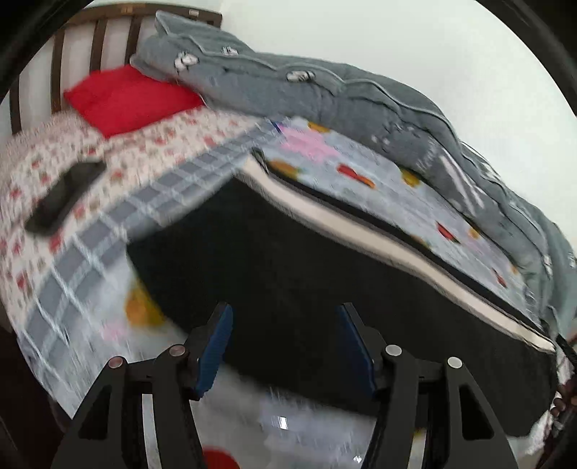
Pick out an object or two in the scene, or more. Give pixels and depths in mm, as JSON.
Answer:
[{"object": "black pants", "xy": [306, 259], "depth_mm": 206}]

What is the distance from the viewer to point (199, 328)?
3.42 inches

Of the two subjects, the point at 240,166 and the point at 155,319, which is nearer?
the point at 155,319

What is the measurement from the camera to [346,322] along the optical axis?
9.6cm

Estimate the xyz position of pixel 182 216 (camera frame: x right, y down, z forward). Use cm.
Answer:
(-9.9, -3.3, 19.8)

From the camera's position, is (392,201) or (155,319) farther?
(392,201)

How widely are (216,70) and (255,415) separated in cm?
61.8

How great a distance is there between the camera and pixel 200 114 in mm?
405

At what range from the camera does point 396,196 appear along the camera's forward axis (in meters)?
0.395

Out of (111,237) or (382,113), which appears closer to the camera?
(111,237)

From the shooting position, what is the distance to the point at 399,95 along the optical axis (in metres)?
0.407

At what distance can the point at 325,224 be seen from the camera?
0.819 feet

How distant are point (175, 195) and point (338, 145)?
0.360 meters

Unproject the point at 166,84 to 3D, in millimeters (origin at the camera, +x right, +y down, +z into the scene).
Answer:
(-289, -407, 373)

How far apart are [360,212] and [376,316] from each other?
15.6 centimetres

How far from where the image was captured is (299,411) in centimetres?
12.1

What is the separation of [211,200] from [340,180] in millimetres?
217

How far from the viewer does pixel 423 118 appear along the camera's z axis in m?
0.402
